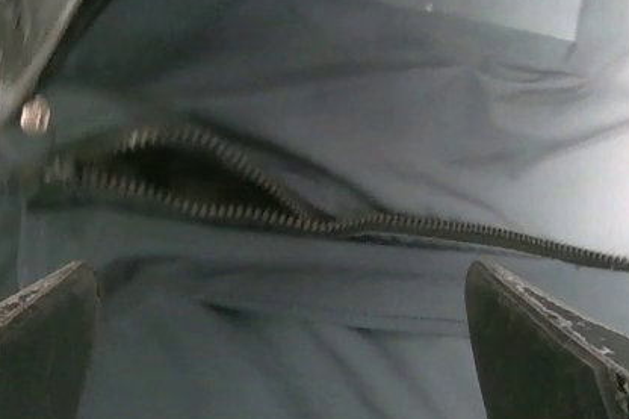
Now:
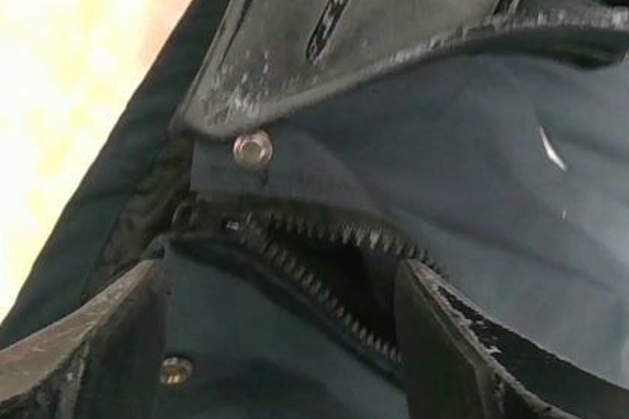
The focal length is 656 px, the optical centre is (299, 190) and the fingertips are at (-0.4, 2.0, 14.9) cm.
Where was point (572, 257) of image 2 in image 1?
[443, 47]
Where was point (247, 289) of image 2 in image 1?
[100, 213]
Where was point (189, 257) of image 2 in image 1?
[45, 209]
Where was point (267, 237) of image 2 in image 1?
[75, 172]
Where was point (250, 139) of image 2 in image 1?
[31, 110]
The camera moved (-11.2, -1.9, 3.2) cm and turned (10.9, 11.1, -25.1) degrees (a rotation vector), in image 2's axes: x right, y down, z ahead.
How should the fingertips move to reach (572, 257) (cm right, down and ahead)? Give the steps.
Same point in image 1: (443, 47)
Lens distortion: small
Corrected for the turn = (443, 47) rotated by (-10.9, -11.1, 25.1) degrees = (334, 217)
Shift in x = 334 - 572 = -238 px
Pixels from centre = 334 - 299 = 35 px
Depth = (focal length * move right - pixels from centre * move ahead) / shift = (656 * (-11.2) - 35 * 3.2) / (-238) = (-7347.2 - 112) / (-238) = -7459.2 / (-238) = 31.3 cm
Right of the camera = (x - centre x) * depth / focal length = (572 - 299) * 31.3 / 656 = 13.0 cm
Down from the camera = (y - centre y) * depth / focal length = (257 - 190) * 31.3 / 656 = 3.2 cm
From the fingertips = (right, down, depth) - fingertips = (13.0, 3.2, 31.3) - (-0.4, 2.0, 14.9) = (13.4, 1.2, 16.4) cm
Would closing now pinch that exact spot? no
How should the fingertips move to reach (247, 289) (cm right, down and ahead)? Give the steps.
Same point in image 1: (100, 213)
Lens distortion: small
Corrected for the turn = (100, 213) rotated by (-10.9, -11.1, 25.1) degrees = (-67, 218)
Shift in x = -67 - 247 = -314 px
Pixels from centre = -67 - 299 = -366 px
Depth = (focal length * move right - pixels from centre * move ahead) / shift = (656 * (-11.2) - (-366) * 3.2) / (-314) = (-7347.2 - (-1171.2)) / (-314) = -6176 / (-314) = 19.7 cm
Right of the camera = (x - centre x) * depth / focal length = (247 - 299) * 19.7 / 656 = -1.6 cm
Down from the camera = (y - centre y) * depth / focal length = (289 - 190) * 19.7 / 656 = 3.0 cm
From the fingertips = (right, down, depth) - fingertips = (-1.6, 3.0, 19.7) - (-0.4, 2.0, 14.9) = (-1.2, 1.0, 4.8) cm
Would closing now pinch that exact spot? no
